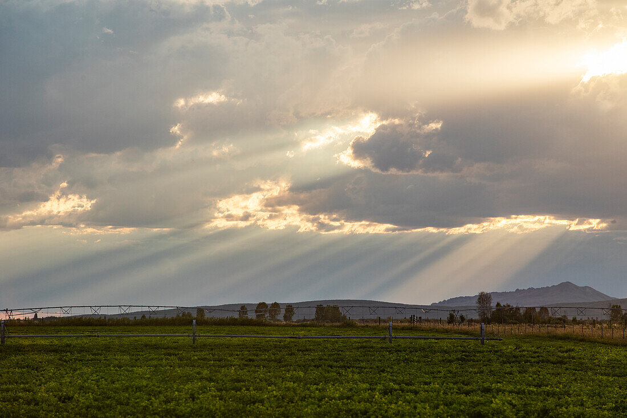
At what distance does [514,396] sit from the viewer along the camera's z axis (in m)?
19.5

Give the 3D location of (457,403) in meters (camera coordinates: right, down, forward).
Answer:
(4.99, 6.71, 18.36)

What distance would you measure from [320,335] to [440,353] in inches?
697

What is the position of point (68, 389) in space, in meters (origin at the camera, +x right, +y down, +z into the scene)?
(-9.23, 6.77, 19.98)

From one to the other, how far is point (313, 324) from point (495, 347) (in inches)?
1515

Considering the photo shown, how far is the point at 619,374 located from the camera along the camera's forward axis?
83.1 ft

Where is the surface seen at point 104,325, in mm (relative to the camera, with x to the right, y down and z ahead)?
(-25098, 13932, 63688)

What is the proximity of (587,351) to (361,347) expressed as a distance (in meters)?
14.5

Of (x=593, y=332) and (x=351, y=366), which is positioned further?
(x=593, y=332)

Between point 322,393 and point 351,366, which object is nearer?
point 322,393

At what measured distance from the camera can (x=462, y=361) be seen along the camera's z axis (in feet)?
91.2

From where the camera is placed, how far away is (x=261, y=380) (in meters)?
22.0

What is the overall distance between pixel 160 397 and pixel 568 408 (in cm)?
1413

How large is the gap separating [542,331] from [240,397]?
4818cm

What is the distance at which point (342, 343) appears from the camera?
116 ft

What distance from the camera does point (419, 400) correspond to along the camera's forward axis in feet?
61.6

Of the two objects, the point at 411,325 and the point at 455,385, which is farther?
the point at 411,325

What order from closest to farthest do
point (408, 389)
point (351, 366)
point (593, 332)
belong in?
point (408, 389), point (351, 366), point (593, 332)

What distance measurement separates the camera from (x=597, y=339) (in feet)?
145

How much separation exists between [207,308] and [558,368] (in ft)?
166

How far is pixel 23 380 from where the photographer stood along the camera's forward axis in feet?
71.1

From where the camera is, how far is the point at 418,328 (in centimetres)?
5706

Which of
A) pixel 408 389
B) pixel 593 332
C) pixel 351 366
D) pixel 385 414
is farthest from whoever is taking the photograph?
pixel 593 332
